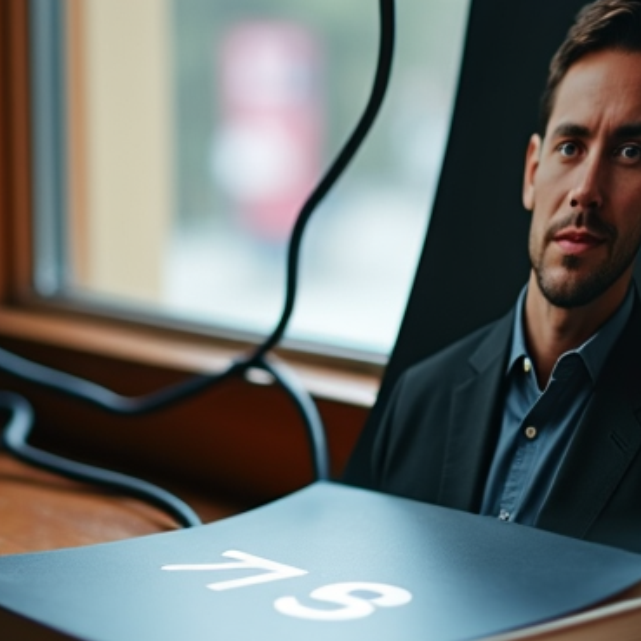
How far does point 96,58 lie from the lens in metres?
1.10

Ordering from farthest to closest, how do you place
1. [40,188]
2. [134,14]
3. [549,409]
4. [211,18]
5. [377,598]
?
[211,18] → [134,14] → [40,188] → [549,409] → [377,598]

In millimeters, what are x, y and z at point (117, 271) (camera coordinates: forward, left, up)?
(1141, 158, 38)

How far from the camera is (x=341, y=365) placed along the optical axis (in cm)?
76

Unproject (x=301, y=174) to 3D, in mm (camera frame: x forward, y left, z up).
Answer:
(2876, 38, 289)

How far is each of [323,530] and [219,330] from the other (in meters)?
0.35

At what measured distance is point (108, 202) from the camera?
1157mm

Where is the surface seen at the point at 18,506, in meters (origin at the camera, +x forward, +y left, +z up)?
(0.70, 0.14, -0.09)

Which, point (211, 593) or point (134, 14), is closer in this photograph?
point (211, 593)

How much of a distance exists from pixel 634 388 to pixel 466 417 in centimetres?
7

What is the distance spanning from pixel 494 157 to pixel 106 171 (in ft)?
2.00

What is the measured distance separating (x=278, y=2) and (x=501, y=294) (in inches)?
67.3

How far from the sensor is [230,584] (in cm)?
46

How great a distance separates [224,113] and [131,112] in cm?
158

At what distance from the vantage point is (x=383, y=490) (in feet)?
1.88

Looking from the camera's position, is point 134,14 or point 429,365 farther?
point 134,14

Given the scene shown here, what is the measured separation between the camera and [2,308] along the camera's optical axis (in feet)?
3.29

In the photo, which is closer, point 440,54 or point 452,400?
point 452,400

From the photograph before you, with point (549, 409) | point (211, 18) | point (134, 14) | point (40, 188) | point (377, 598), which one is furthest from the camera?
point (211, 18)

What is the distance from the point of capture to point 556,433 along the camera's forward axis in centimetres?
52

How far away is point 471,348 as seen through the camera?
567 mm

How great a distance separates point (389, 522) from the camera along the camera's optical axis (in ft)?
1.73

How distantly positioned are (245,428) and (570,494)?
0.88ft
